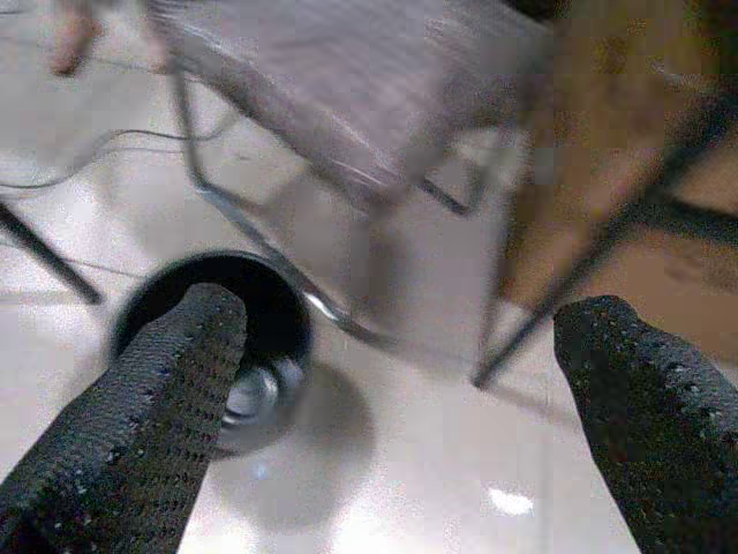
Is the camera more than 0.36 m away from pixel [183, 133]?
Yes.
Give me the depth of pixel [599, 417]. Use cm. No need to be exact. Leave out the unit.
9
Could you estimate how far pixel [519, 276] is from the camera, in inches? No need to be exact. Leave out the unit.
30
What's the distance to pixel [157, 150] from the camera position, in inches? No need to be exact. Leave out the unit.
37
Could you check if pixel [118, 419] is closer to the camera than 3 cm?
No.
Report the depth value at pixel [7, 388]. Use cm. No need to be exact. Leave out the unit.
72
